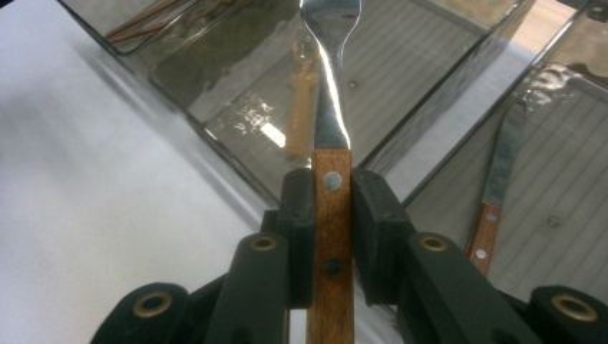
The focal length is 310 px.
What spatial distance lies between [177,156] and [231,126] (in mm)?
54

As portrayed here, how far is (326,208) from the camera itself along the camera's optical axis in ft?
0.285

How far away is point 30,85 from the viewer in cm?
32.8

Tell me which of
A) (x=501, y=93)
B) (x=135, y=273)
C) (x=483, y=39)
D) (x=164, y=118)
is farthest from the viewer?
(x=164, y=118)

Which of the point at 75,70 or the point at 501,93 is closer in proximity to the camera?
the point at 501,93

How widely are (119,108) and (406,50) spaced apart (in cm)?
28.0

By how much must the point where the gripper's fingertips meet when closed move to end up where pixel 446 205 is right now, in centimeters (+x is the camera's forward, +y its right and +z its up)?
(11.6, 9.6, -1.8)

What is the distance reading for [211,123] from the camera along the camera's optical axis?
0.917 ft

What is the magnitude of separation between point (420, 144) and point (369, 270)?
0.199m

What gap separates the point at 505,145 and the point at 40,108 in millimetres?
431

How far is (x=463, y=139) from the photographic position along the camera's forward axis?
0.248 metres

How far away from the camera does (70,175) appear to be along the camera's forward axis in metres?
0.277

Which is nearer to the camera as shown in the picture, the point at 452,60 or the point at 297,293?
the point at 297,293

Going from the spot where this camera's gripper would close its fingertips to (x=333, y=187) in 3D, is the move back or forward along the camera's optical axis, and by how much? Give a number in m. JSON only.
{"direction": "back", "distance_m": 0.025}

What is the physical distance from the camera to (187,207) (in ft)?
0.828

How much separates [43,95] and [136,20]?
0.406 ft

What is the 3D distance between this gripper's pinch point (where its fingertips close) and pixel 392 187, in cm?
14.1

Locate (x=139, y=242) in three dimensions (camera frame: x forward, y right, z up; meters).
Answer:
(0.244, -0.129, -0.056)

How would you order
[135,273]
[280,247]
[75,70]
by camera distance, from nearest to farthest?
[280,247], [135,273], [75,70]

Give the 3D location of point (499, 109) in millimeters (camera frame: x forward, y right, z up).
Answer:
(255, 161, 51)

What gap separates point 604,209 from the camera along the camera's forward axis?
216 millimetres

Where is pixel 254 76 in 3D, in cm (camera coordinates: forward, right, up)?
(29.2, -4.6, 8.9)

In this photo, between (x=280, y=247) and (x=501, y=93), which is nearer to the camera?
(x=280, y=247)

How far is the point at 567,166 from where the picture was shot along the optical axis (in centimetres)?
23.0

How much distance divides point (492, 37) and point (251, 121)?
191 mm

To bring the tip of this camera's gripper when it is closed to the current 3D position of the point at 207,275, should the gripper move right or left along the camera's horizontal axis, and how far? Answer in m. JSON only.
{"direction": "left", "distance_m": 0.080}

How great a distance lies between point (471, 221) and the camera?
22.2 centimetres
